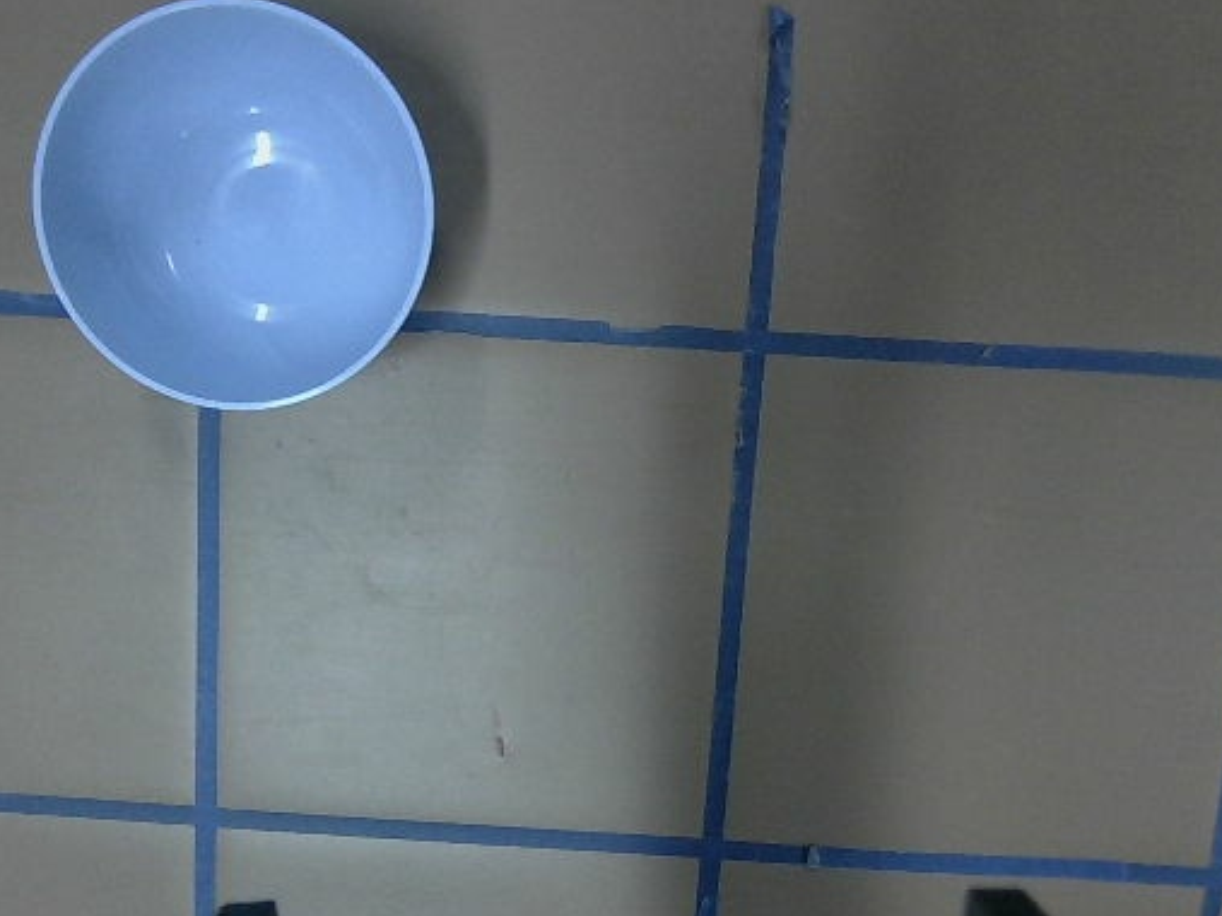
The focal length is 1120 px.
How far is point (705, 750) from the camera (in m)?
0.524
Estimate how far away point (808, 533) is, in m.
0.505
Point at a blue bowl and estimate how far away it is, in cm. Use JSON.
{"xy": [235, 201], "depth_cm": 47.4}
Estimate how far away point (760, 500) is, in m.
0.503
